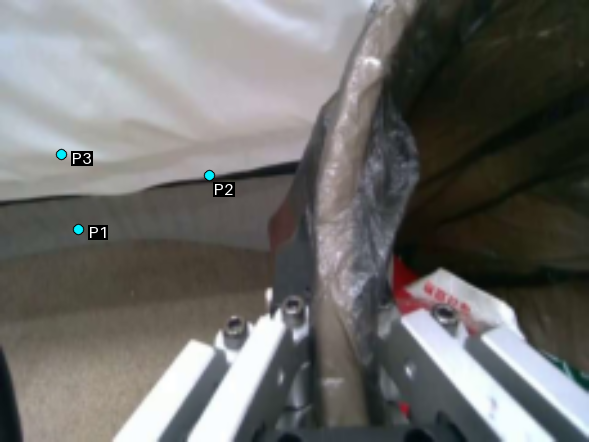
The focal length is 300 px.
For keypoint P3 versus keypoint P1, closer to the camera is keypoint P3.
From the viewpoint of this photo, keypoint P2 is 0.352 metres away.
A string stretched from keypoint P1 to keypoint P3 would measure 0.321 metres.
